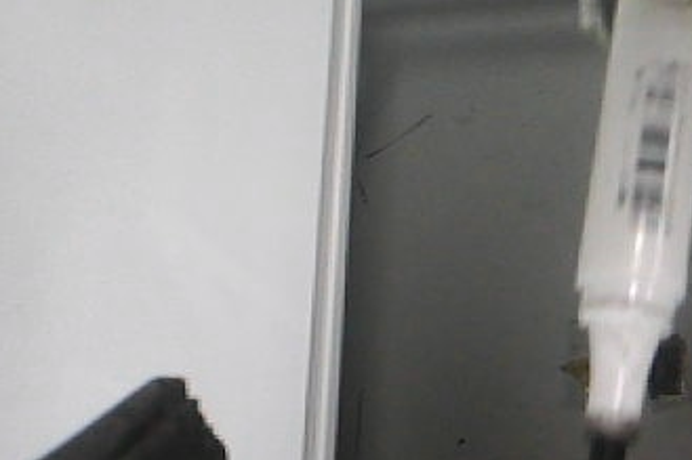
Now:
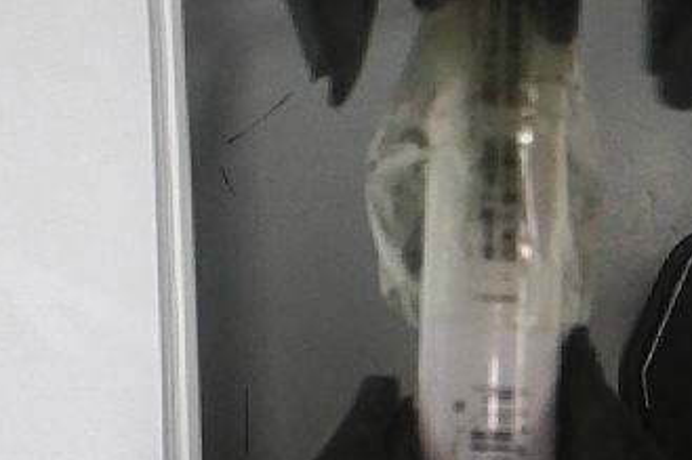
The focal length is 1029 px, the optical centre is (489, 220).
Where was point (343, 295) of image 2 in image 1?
[462, 305]
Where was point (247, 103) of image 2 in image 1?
[389, 120]
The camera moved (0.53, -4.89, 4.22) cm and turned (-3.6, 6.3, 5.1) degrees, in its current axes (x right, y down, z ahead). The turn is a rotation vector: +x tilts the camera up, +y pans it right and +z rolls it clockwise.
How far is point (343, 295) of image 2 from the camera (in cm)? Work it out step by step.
Match in image 1: (462, 305)
Lens distortion: small
Without the rotation = (462, 305) rotated by (3.6, -6.3, -5.1) degrees = (353, 248)
Parallax in y = 248 - 295 = -47 px
Pixels from centre = 248 - 220 = 28 px
Depth = (focal length * move down - pixels from centre * move ahead) / parallax = (1029 * (-4.89) - 28 * 4.22) / (-47) = (-5031.81 - 118.16) / (-47) = -5149.97 / (-47) = 109.6 cm
